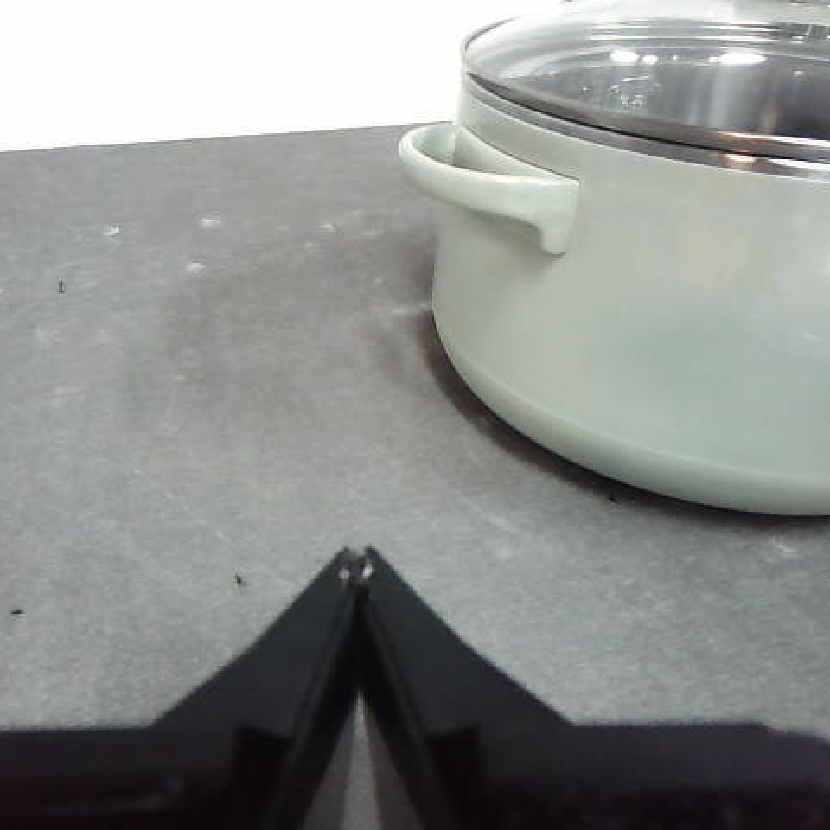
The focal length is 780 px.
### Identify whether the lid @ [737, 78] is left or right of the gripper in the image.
right

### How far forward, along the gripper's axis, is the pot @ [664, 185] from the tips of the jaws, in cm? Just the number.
12.2

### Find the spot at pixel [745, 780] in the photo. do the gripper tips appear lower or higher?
higher

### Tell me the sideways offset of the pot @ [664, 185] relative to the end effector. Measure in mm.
89 to the right

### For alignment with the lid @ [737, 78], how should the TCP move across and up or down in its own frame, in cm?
18.5 to the right, then 9.1 up

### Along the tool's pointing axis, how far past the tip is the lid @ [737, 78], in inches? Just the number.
11.9

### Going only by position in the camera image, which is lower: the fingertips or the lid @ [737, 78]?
the fingertips

